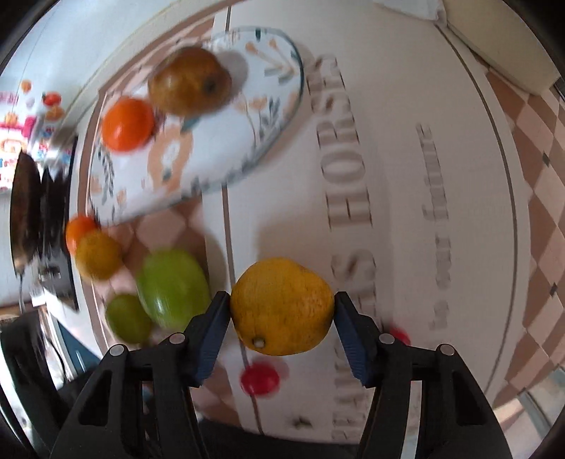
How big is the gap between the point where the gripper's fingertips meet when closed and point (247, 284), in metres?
0.034

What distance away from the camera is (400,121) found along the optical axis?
0.383 feet

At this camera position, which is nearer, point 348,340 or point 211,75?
point 348,340

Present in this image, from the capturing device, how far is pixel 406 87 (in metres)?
0.112

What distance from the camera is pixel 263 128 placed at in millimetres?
134

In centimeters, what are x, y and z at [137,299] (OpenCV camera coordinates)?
(-14.4, 6.0, 17.8)

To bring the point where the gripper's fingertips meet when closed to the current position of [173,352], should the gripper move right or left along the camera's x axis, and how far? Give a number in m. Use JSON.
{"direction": "left", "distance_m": 0.040}

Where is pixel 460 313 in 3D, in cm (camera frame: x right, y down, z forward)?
(12.6, 5.2, 10.8)

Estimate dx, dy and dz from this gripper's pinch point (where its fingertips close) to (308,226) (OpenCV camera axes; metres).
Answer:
(0.016, -0.045, 0.012)

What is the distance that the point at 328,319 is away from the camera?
0.105 metres

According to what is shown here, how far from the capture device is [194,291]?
0.135 meters

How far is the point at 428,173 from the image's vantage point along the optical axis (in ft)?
0.373

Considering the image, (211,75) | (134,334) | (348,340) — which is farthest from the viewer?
(134,334)

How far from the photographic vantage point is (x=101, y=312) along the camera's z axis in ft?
0.800

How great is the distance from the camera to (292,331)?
0.316 feet

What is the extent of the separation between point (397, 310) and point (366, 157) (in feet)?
0.336

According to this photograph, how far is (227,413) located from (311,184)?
0.238 meters

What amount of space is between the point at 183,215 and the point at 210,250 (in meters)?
0.041

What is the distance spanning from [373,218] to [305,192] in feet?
0.155

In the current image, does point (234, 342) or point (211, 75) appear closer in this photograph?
point (211, 75)

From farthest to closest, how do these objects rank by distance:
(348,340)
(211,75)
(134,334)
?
(134,334), (211,75), (348,340)

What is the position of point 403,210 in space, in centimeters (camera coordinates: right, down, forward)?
(7.7, -1.8, 12.1)

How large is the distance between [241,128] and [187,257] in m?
0.101

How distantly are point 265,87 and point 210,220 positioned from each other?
0.369 ft

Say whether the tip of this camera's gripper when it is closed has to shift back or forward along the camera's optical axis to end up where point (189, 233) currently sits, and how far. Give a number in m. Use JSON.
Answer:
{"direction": "forward", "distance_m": 0.042}

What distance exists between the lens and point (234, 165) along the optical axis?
0.133 metres
